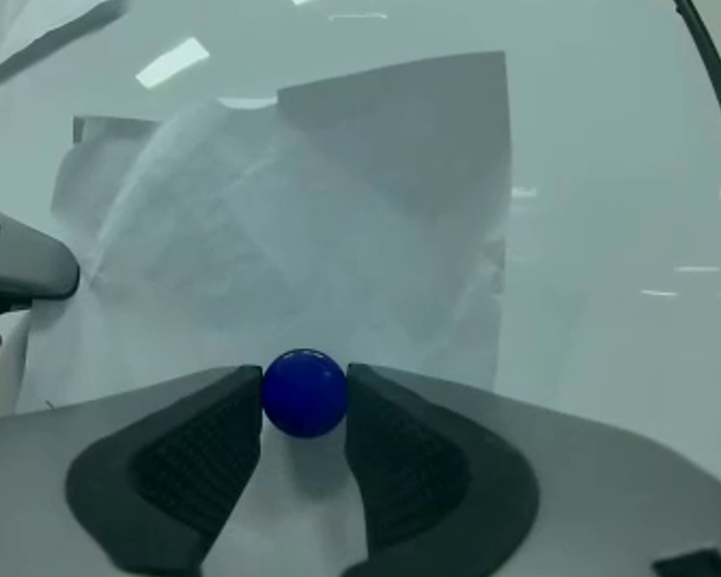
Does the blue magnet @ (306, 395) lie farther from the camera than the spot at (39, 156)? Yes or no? no
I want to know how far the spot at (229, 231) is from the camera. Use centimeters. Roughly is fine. about 12 cm
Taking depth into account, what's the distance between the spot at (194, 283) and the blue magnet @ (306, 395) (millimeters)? about 64 mm
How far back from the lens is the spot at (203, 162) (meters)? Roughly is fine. about 0.12 m
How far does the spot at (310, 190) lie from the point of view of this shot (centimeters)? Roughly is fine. about 13 cm
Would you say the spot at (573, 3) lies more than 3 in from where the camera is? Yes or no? yes
